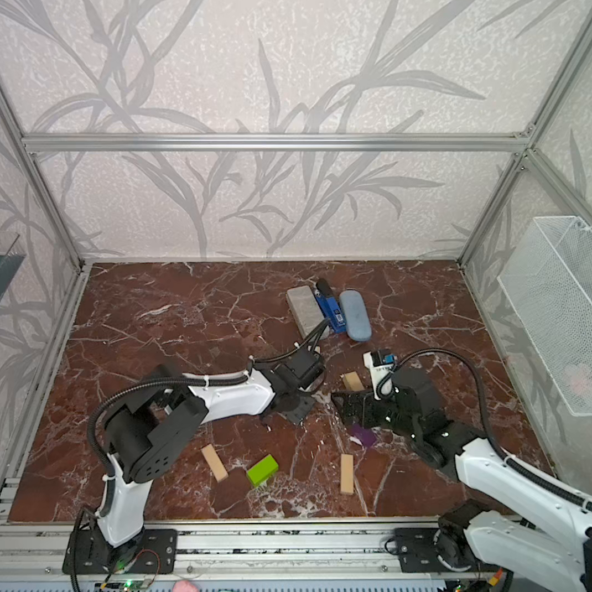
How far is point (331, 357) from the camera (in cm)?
103.0
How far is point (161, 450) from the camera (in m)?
0.490
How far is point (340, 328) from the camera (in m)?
1.066
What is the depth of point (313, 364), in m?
0.748
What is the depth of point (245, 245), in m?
1.245
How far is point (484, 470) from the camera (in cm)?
55.7
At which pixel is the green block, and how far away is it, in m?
(259, 472), 0.829 m
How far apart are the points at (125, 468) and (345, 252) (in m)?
0.955
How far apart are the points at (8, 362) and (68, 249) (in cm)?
40.6
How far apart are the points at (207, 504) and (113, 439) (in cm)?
38.6
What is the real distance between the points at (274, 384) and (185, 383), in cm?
18.8
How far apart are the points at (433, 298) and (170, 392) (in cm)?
87.6
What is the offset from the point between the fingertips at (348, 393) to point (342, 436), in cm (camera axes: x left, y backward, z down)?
0.8, -3.1, 10.2
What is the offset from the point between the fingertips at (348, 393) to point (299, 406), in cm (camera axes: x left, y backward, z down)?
10.9, 2.3, 2.3
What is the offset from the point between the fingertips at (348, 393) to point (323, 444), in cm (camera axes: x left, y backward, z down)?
5.2, -1.6, 11.6
